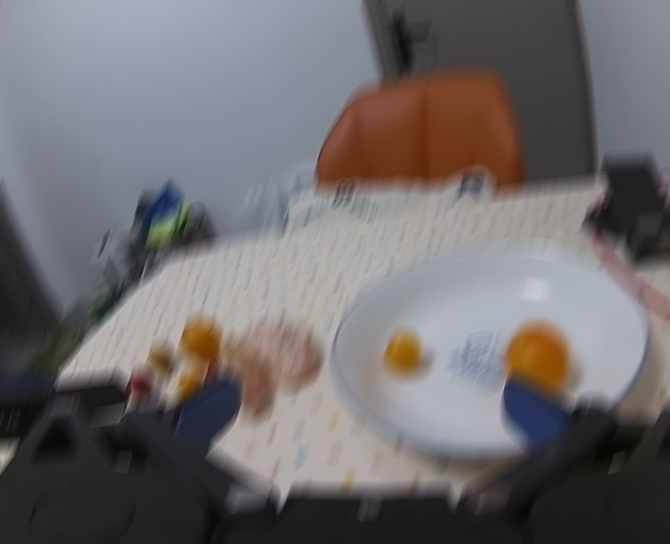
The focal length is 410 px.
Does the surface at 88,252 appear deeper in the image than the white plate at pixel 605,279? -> yes
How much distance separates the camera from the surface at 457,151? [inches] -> 30.6 inches
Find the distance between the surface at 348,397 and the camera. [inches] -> 8.8 inches
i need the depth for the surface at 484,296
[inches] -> 12.3 inches
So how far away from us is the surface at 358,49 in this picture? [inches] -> 60.2 inches
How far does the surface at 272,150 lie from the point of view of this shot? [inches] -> 71.4 inches
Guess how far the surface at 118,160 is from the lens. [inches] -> 77.4 inches
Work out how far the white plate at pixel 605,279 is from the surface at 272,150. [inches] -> 68.2 inches
